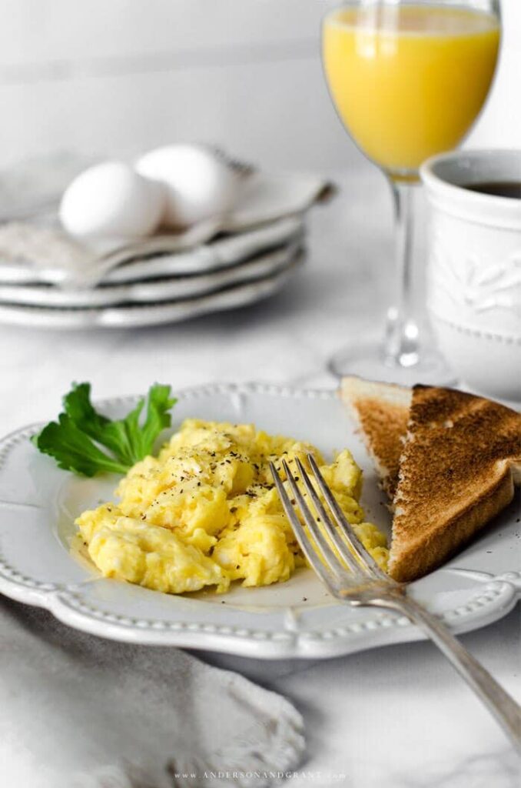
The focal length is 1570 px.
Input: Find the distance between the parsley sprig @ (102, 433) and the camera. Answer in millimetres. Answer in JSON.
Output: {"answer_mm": 680}
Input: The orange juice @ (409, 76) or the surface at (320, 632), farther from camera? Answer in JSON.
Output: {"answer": "orange juice @ (409, 76)"}
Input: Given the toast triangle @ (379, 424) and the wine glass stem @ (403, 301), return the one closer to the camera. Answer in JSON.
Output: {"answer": "toast triangle"}
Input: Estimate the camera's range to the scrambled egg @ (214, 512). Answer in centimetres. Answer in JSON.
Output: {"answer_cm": 59.8}
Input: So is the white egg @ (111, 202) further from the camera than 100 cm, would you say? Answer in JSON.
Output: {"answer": false}
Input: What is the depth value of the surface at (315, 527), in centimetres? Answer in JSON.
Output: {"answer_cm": 58.4}
